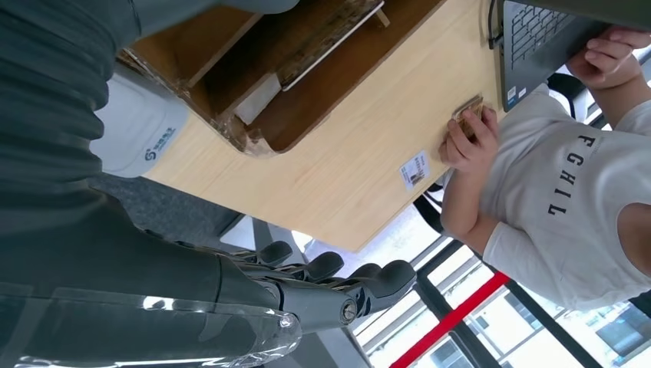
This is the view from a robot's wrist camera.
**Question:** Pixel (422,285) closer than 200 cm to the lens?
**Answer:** No.

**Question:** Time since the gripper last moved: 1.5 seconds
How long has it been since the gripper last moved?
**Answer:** 1.5 seconds

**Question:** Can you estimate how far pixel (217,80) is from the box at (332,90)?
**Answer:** 6.8 cm.

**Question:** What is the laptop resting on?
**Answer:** The laptop is on the light wooden table.

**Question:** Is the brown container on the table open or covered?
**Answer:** The brown container is open, so its inside is visible.

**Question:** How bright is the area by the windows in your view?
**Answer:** Very bright, with strong daylight.

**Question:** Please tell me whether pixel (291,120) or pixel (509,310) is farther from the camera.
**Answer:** Pixel (509,310).

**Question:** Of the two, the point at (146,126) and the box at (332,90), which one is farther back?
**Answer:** The point at (146,126).

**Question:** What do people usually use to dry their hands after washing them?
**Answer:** A towel.

